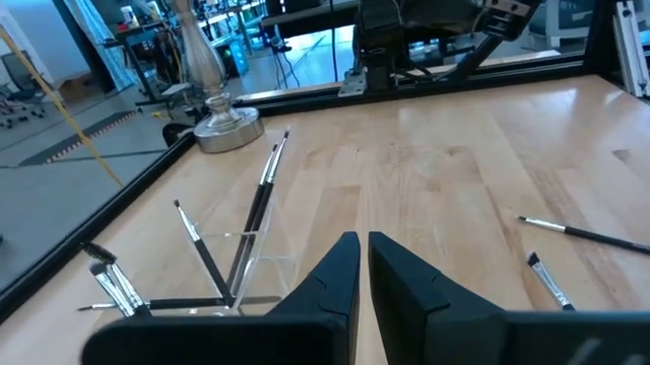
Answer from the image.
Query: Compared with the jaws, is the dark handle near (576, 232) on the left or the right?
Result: From what I can see, right.
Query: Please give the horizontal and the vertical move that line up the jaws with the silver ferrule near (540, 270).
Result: 168 millimeters to the right and 103 millimeters down.
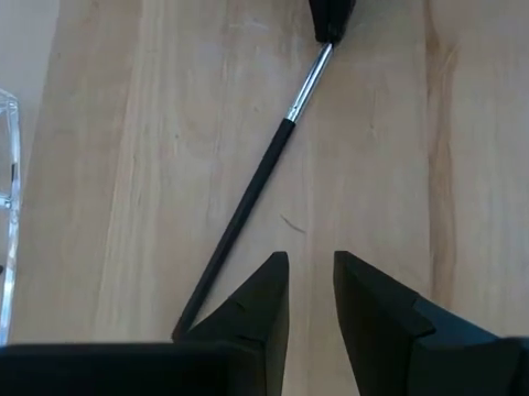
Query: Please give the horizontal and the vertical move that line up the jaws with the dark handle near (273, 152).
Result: 10 millimeters to the left and 22 millimeters up.
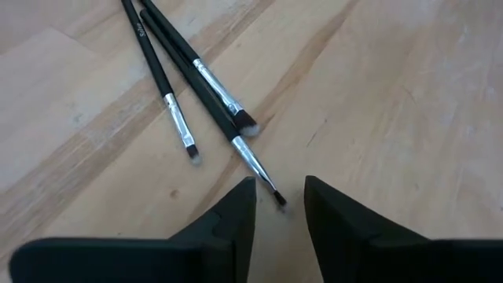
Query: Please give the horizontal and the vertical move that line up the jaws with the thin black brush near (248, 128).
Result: 12 millimeters to the left and 24 millimeters up.
